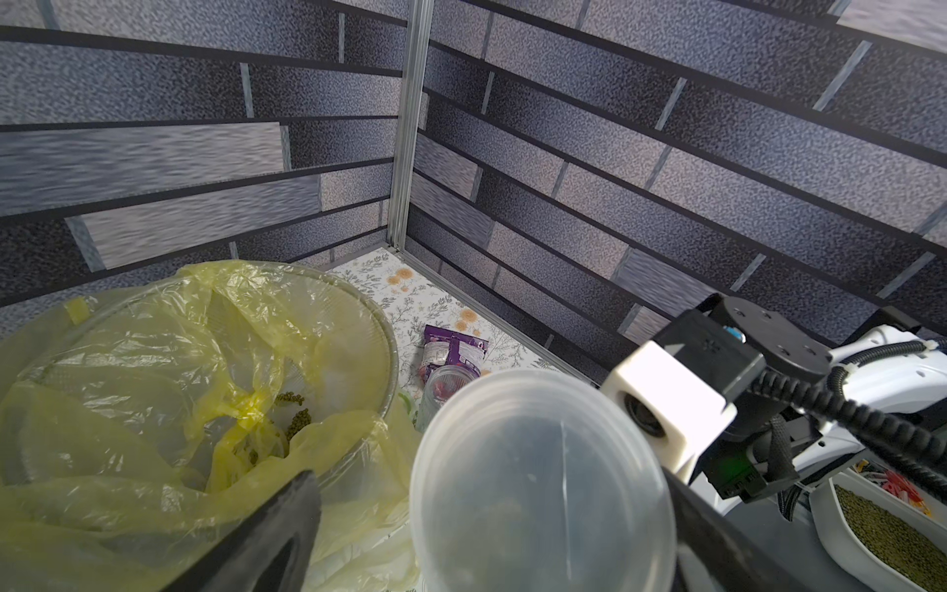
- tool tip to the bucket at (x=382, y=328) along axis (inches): 8
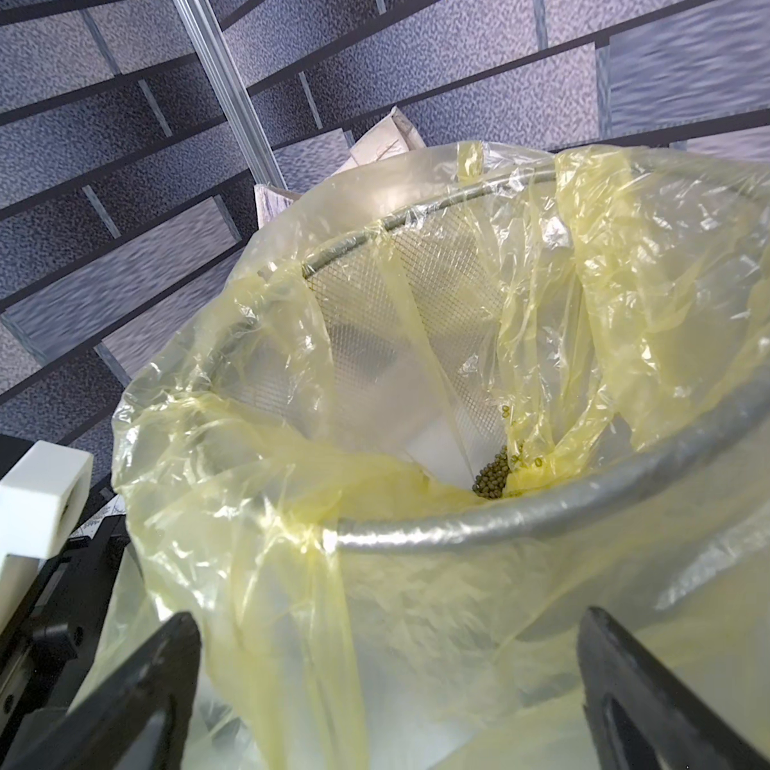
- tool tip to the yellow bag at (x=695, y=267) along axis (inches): 5
